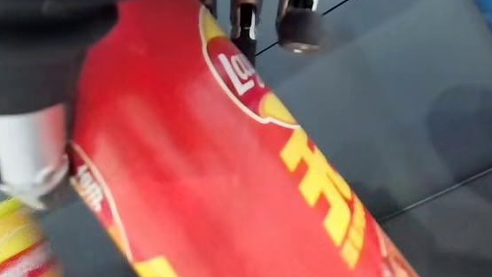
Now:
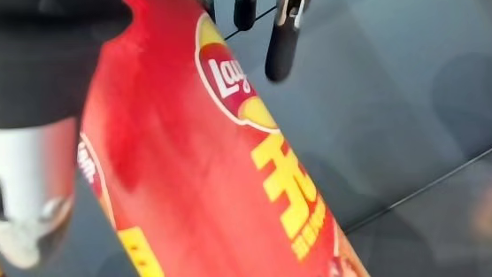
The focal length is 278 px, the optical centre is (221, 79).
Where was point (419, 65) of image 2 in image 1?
[418, 93]
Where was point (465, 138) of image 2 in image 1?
[457, 161]
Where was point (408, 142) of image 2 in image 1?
[404, 162]
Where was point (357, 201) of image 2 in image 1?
hidden
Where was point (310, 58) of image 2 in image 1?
[315, 85]
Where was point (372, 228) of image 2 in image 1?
hidden
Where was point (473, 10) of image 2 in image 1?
[475, 42]
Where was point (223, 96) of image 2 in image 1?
moved
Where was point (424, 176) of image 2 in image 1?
[417, 193]
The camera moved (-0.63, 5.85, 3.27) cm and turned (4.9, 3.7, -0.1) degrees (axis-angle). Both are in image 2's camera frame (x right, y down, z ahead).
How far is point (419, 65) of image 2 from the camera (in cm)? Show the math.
Match in image 1: (418, 93)
Lens distortion: small
Without the rotation = (418, 93) rotated by (-4.9, -3.7, 0.1) degrees = (394, 116)
Parallax in y = 116 − 65 = 51 px
Pixels from centre = 116 − 79 = 37 px
Depth = (focal length × move down − pixels from centre × move ahead) / parallax = (278 × 5.85 − 37 × 3.27) / 51 = (1626.3 − 120.99) / 51 = 1505.31 / 51 = 29.5 cm
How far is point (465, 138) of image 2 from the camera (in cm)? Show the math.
Match in image 1: (457, 161)
Lens distortion: small
Without the rotation = (457, 161) rotated by (-4.9, -3.7, 0.1) degrees = (434, 183)
Parallax in y = 183 − 138 = 45 px
Pixels from centre = 183 − 79 = 104 px
Depth = (focal length × move down − pixels from centre × move ahead) / parallax = (278 × 5.85 − 104 × 3.27) / 45 = (1626.3 − 340.08) / 45 = 1286.22 / 45 = 28.6 cm
